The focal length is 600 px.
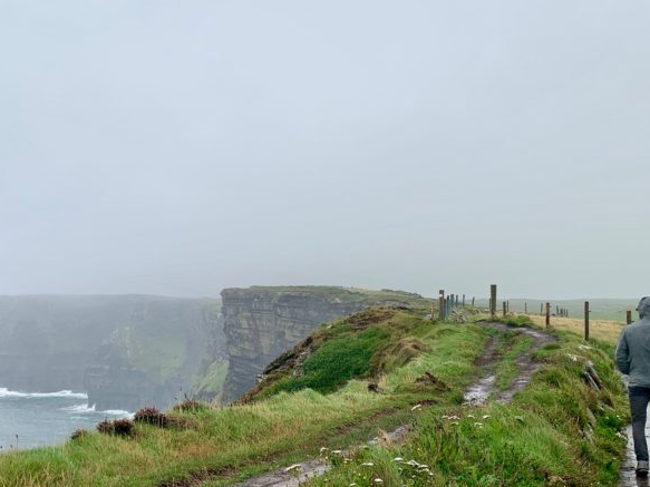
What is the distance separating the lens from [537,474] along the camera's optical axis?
384 inches

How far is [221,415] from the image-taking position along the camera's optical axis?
15.7 meters

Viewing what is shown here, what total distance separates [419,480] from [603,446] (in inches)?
347

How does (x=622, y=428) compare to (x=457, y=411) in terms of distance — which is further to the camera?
(x=622, y=428)

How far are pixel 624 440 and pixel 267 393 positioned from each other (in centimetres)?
1740

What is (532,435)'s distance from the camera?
11.5 meters

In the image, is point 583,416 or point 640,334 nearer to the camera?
point 640,334

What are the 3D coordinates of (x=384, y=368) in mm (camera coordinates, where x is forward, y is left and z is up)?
(28888, -2686, -6067)

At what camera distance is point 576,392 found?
1744 cm

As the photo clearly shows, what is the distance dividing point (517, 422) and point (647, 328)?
313 centimetres

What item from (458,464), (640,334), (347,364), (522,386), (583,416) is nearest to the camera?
(458,464)

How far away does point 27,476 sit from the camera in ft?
31.7

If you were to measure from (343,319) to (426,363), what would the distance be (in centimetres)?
2007

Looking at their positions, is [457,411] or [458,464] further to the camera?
[457,411]

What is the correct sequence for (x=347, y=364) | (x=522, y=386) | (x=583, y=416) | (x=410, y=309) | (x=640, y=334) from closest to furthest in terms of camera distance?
(x=640, y=334)
(x=583, y=416)
(x=522, y=386)
(x=347, y=364)
(x=410, y=309)

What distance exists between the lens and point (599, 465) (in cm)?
1280

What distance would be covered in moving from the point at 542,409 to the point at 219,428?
7.73 m

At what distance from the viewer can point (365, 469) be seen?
24.8ft

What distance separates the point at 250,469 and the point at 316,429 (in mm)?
4129

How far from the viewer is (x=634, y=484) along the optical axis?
483 inches

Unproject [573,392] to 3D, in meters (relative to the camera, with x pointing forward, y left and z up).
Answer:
(17.16, -6.59, -4.14)

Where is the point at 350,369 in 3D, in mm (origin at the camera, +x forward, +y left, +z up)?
(30865, -1202, -6584)

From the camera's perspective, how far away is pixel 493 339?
116ft
